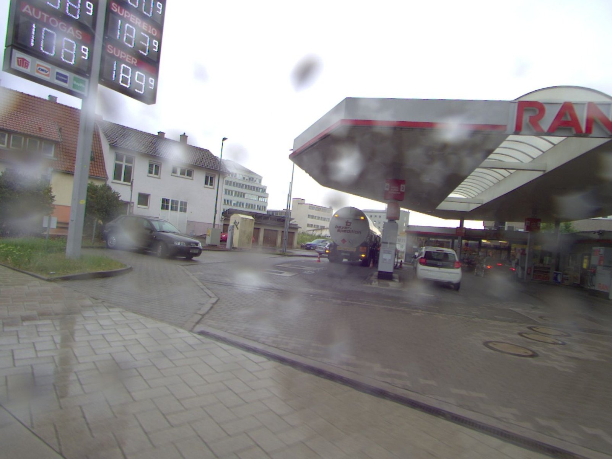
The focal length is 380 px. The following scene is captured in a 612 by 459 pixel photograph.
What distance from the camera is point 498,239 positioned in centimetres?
3347

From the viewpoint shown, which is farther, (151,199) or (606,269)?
(151,199)

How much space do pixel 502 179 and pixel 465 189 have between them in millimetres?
8714

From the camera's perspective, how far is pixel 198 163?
126 feet

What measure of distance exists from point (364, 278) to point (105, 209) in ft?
38.3

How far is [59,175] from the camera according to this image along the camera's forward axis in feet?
97.5

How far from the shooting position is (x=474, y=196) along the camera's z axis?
27873 mm

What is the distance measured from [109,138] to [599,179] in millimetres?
34274

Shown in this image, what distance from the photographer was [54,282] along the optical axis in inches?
267

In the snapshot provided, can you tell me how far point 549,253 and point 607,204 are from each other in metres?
12.3

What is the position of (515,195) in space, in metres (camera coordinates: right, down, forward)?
(10.97, -1.72, 19.79)

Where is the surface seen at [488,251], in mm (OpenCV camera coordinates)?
(16532, 1952, 34120)

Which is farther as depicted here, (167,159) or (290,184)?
(167,159)

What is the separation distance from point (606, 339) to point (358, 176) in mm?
12819

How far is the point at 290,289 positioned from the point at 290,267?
6.61m

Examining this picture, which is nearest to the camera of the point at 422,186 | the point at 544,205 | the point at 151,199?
the point at 422,186

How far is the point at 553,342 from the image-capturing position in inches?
270

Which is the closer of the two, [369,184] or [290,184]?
[369,184]

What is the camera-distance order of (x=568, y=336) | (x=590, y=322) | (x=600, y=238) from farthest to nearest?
(x=600, y=238) > (x=590, y=322) > (x=568, y=336)

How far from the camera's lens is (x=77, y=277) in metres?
7.23

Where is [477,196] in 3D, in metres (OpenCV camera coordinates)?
(12.17, -2.22, 26.76)

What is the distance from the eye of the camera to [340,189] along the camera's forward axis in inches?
982

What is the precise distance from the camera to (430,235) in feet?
124
